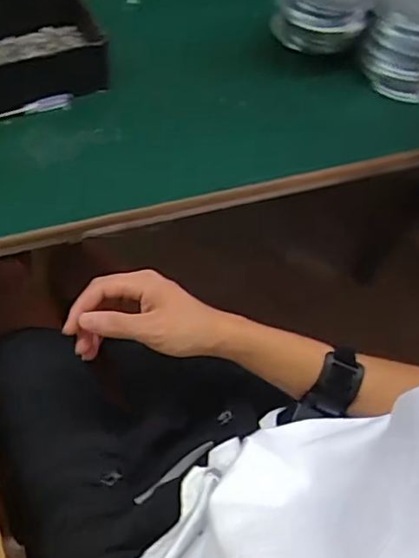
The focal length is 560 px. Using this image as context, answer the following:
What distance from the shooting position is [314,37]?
2.075 ft

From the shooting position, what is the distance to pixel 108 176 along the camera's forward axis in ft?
1.916

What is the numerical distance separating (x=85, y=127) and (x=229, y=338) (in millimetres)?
261

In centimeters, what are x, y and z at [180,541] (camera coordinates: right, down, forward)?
(-2.4, 21.1, 44.5)

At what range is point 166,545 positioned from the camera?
1.451 ft

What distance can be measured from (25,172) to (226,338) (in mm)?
267

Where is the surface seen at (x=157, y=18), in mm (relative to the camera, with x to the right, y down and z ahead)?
(-65, -320, 699)

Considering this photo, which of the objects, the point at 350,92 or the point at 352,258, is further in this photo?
the point at 352,258

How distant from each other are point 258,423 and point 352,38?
1.399ft

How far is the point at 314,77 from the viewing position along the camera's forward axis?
0.644 m

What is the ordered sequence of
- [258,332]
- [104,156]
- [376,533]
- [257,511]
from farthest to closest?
[104,156]
[258,332]
[257,511]
[376,533]

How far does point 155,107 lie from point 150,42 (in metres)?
0.105

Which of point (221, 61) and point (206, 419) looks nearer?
point (206, 419)

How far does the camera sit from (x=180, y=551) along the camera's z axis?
444mm

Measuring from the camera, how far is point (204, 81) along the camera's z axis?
0.647 m

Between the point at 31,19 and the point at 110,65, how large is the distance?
0.111 metres

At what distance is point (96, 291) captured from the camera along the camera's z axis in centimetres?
47.4

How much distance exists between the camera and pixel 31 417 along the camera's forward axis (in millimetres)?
526

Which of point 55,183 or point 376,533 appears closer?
point 376,533

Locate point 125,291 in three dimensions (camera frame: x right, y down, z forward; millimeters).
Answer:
(-73, 11, 480)

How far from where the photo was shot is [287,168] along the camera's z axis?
0.645 metres

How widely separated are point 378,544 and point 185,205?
0.370 meters

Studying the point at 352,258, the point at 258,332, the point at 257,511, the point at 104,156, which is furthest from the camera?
the point at 352,258
